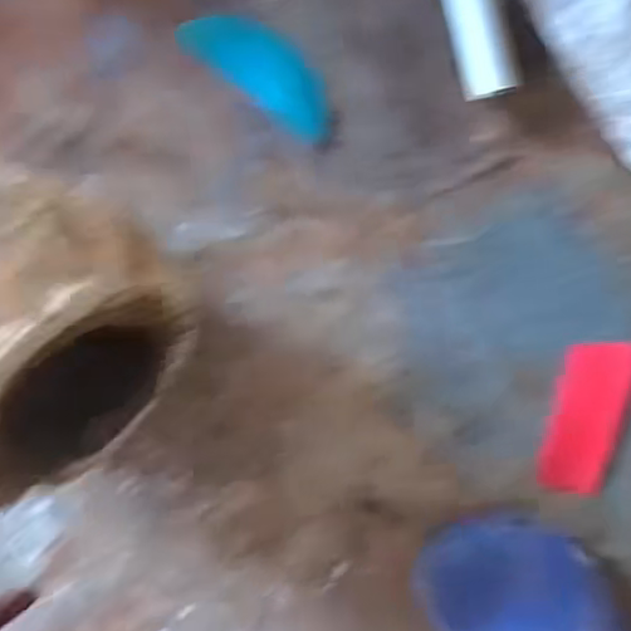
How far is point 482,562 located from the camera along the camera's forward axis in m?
0.467

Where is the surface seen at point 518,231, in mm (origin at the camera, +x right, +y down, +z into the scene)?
(143, -58, 506)

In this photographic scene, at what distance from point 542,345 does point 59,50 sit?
394mm

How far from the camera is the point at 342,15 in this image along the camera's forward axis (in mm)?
529

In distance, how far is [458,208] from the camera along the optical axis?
0.512 meters

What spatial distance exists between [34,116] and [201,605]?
0.369 metres

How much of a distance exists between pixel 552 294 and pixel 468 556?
0.615 ft

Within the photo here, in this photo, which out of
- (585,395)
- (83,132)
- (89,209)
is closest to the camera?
(89,209)

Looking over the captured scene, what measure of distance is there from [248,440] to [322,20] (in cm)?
29.8

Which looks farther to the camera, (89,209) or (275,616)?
(275,616)

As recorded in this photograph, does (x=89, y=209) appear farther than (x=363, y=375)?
No

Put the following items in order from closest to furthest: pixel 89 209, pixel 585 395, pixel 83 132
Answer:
1. pixel 89 209
2. pixel 585 395
3. pixel 83 132

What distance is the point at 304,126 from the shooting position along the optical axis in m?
0.533

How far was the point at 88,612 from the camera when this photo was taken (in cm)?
58.1

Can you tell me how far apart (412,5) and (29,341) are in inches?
12.99

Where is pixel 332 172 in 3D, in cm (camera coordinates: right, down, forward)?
(1.5, -9.9, 53.0)

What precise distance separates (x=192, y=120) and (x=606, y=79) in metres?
0.286

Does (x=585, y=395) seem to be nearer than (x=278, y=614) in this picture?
Yes

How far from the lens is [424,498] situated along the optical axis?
52.1cm

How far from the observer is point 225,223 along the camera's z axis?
0.532 meters

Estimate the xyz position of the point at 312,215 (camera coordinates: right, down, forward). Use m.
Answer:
(0.001, -0.069, 0.531)

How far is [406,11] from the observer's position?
0.518 meters

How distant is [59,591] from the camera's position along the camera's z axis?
0.582 metres
